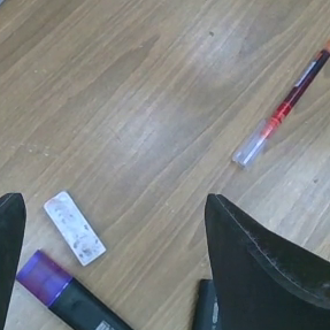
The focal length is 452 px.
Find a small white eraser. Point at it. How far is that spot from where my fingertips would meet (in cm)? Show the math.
Where the fingertips would meet: pixel (113, 205), depth ≈ 14.9 cm
Small white eraser: pixel (75, 227), depth ≈ 32.8 cm
Ahead = object depth − fingertip depth = 32.8 − 14.9 = 17.9 cm
Right of the fingertips ≈ -3.6 cm
Down from the fingertips ≈ 3.9 cm
Distance = √(ahead² + right² + down²) = √(17.9² + (-3.6)² + 3.9²) = 18.7 cm
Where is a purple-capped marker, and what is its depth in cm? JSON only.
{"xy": [85, 308], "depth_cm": 31.3}
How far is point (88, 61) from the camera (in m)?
0.371
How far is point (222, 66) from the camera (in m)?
0.381
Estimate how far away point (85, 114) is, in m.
0.360
